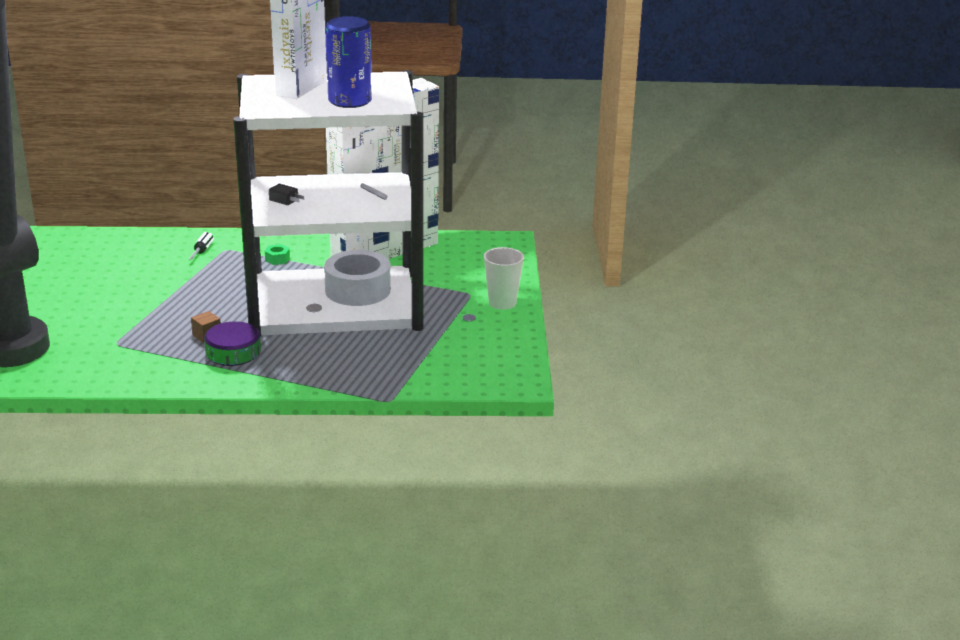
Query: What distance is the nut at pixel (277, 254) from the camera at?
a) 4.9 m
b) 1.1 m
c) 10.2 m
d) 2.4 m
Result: d
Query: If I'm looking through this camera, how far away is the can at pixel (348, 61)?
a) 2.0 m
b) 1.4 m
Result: a
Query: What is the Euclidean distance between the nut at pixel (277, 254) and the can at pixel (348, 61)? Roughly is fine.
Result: 0.5 m
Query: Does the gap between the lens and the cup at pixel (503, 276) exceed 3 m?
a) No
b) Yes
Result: a
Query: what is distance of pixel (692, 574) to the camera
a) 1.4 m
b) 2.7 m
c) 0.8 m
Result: b
